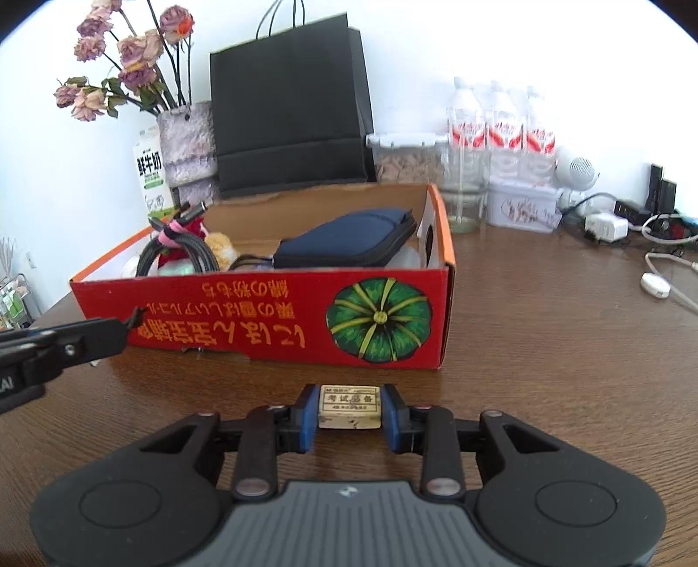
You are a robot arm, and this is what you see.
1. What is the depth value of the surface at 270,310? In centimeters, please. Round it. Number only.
19
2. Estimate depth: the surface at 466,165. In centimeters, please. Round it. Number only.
39
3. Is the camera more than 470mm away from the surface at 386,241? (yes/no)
no
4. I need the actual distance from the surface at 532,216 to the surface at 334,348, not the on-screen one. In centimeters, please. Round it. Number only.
36
